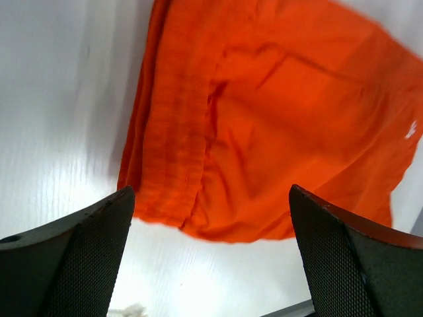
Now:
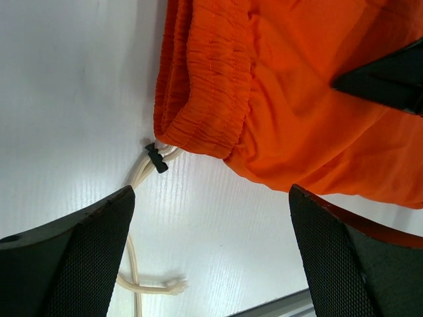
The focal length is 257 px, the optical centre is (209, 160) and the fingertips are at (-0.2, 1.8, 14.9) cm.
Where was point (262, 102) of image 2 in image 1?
[215, 179]
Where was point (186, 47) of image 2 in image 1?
[143, 138]
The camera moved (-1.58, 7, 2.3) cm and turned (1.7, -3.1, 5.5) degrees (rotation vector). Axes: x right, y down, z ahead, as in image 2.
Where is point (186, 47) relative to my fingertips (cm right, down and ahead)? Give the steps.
Same point in image 1: (143, 138)
Lens distortion: small
Corrected for the turn = (143, 138) rotated by (-1.7, 3.1, -5.5) degrees = (156, 152)
Shift in y = 152 - 47 = 105 px
Pixels from centre = 152 - 160 = -8 px
Depth = (focal length * move down - pixels from centre * move ahead) / shift = (257 * 7 - (-8) * 2.3) / 105 = (1799 - (-18.4)) / 105 = 1817.4 / 105 = 17.3 cm
Right of the camera = (x - centre x) * depth / focal length = (186 - 209) * 17.3 / 257 = -1.5 cm
Down from the camera = (y - centre y) * depth / focal length = (47 - 160) * 17.3 / 257 = -7.6 cm
Offset = (right, down, depth) - fingertips = (-1.5, -7.6, 17.3) - (-0.2, 1.8, 14.9) = (-1.3, -9.4, 2.4) cm
If I closed now, would that point be between the fingertips? no
